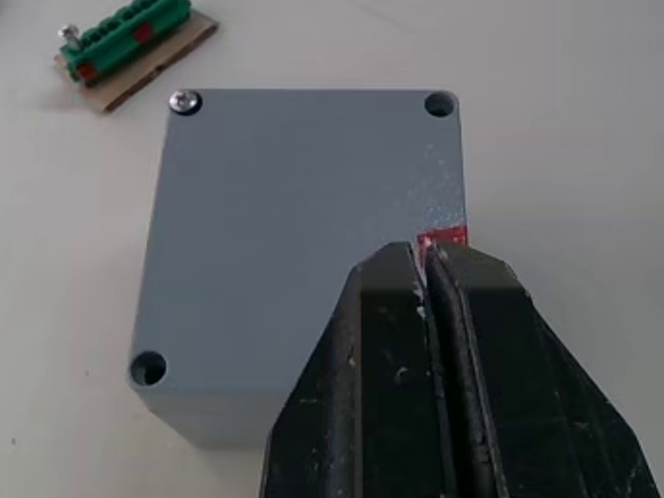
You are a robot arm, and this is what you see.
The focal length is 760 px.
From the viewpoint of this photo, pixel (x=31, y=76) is 10.4 inches away.
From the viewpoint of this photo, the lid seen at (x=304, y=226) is 6.6 inches away.
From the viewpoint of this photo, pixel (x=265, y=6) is 10.6 inches away.
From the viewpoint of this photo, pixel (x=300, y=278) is 6.4 inches away.
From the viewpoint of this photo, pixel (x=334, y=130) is 7.0 inches away.
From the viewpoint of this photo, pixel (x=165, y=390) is 6.1 inches away.
